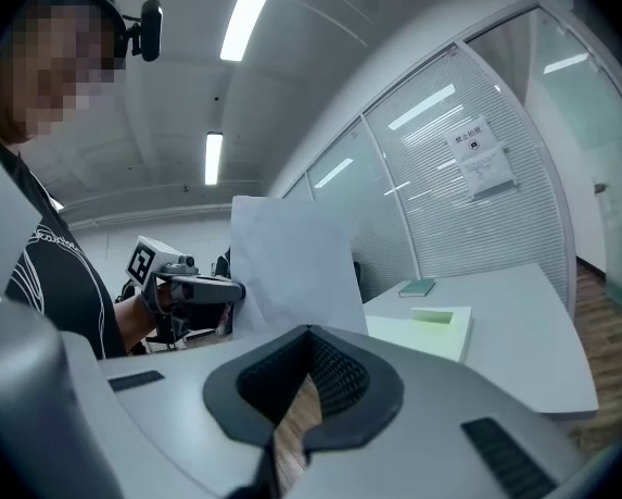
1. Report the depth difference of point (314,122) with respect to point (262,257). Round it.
Point (314,122) sits 176 cm further back.
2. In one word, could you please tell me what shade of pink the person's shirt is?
Black
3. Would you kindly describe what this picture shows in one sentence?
A wide-angle view from a gripper shows a person in a dark top, with another gripper device at their hand, beside an upright white sheet and a white table in a room with glass partitions and ceiling lights.
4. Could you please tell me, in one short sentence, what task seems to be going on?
Someone seems to be handling a large white sheet with hand-held grippers.
